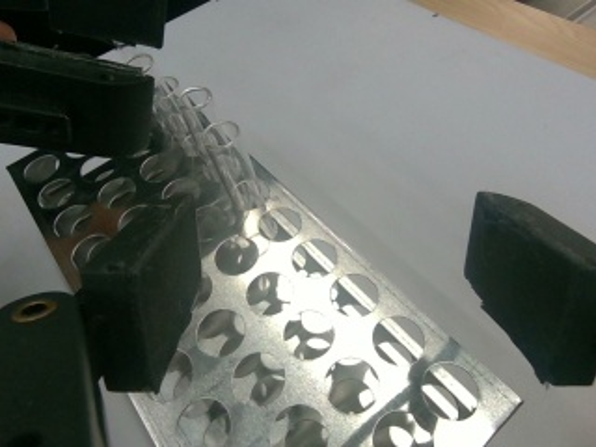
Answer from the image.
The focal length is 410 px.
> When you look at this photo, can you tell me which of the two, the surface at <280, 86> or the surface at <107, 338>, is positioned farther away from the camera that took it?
The surface at <280, 86>
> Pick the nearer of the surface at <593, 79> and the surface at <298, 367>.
The surface at <298, 367>
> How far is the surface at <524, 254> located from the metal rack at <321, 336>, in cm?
Roughly 8.4 centimeters
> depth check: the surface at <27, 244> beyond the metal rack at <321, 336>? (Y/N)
Y
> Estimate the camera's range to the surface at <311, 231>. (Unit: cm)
Roughly 17.4 centimeters
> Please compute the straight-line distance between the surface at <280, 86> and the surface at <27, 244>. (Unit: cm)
Roughly 22.6 centimeters
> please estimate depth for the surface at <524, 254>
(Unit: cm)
Roughly 8.1 centimeters
